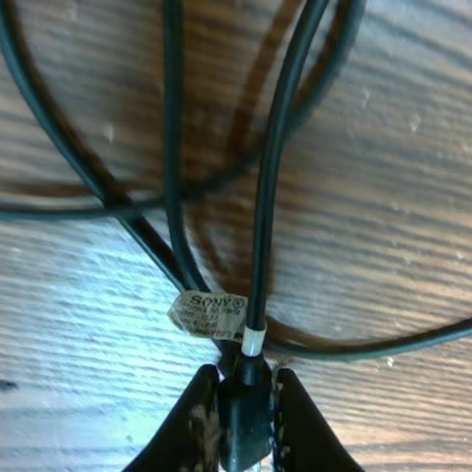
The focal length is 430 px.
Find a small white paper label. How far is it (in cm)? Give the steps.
Location: (209, 314)
Opposite edges: (168, 310), (244, 318)
Span in pixels = √((244 - 168)² + (318 - 310)²) = 76 px
Real span ≈ 1.8 cm
Depth = focal length × real span / span in pixels = 430 × 1.8 / 76 = 10.2 cm
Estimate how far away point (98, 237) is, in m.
0.10
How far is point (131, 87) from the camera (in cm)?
8.5
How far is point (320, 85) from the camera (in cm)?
8.7
